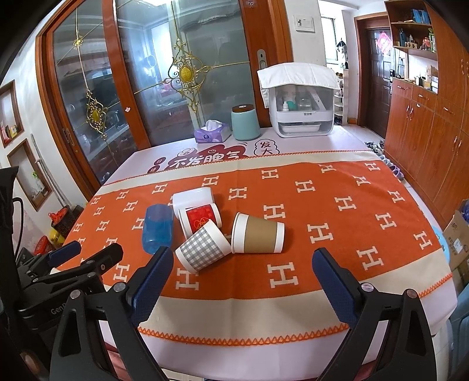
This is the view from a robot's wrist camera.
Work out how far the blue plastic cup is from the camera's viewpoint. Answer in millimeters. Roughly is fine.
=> 333 mm
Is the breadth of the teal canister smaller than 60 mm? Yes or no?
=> No
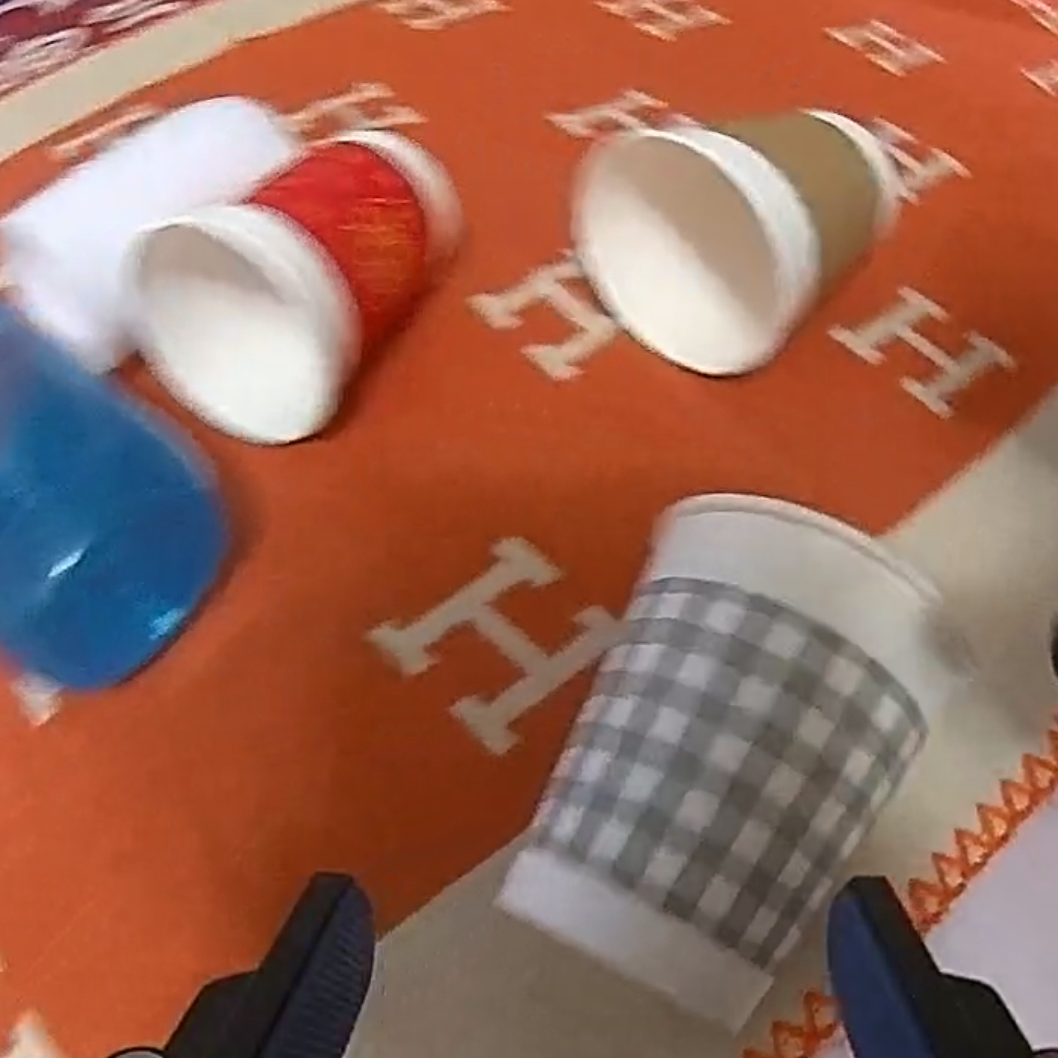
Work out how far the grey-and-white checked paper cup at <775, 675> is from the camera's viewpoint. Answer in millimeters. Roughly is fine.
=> 162 mm
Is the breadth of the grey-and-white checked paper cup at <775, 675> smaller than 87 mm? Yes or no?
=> Yes
